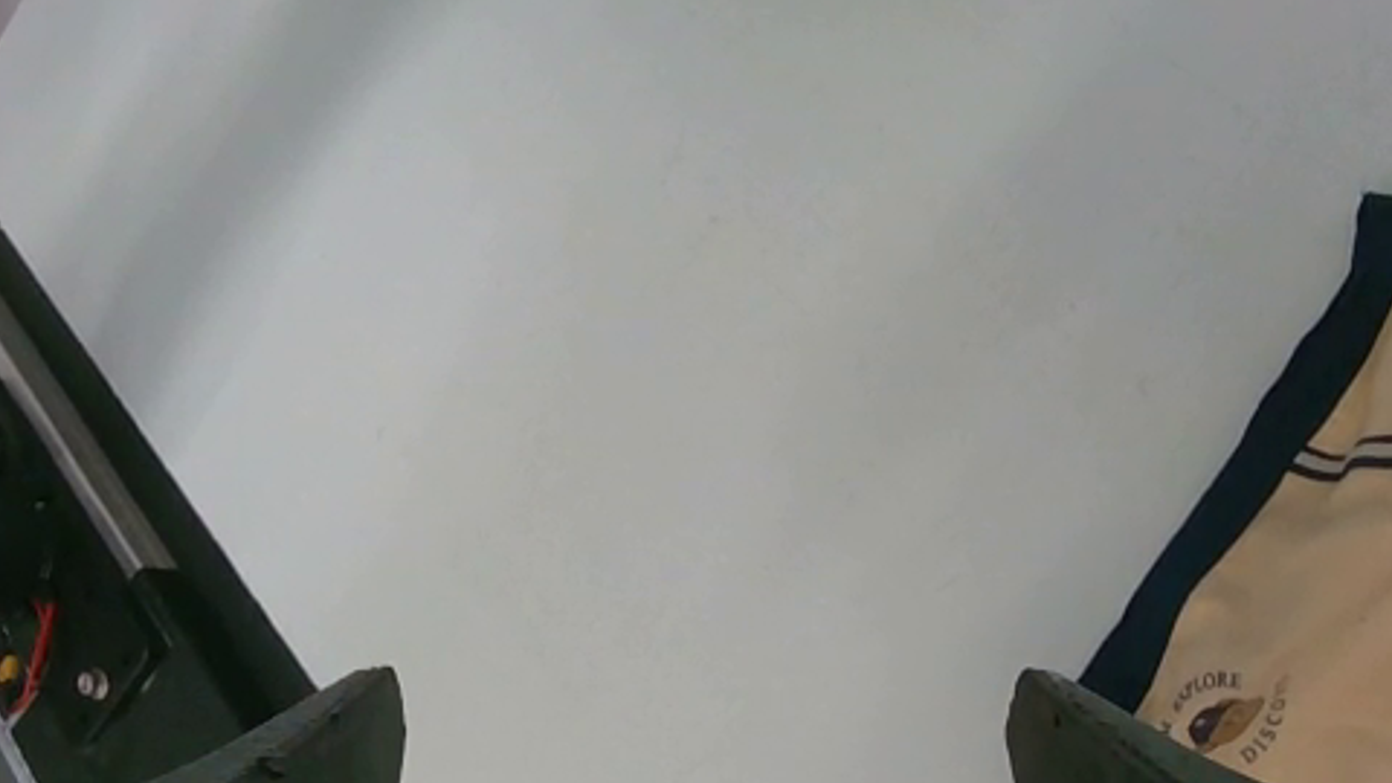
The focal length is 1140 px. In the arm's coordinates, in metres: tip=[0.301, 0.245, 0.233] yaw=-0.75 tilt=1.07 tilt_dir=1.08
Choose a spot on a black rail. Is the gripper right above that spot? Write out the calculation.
Black rail: at (152, 639)
Spot straight below the gripper: (1023, 696)
Gap right in the picture ≈ -0.379 m
Gap up in the picture ≈ 0.028 m
Picture right, in the arm's axes = (cos(yaw), sin(yaw)) = (cos(-0.75), sin(-0.75)) = (0.732, -0.682)
Picture up, in the arm's axes = (-sin(yaw), cos(yaw)) = (0.682, 0.732)
Move = gap right × picture right + gap up × picture up = -0.379 × (0.732, -0.682) + 0.028 × (0.682, 0.732) = (-0.258, 0.279) m
New position = tip + move = (0.301, 0.245) + (-0.258, 0.279) = (0.043, 0.524) m
Distance to move = √((-0.258)² + 0.279²) = 0.380 m
Lined up (within 0.02 m)? 0.380 ≥ 0.02, so no
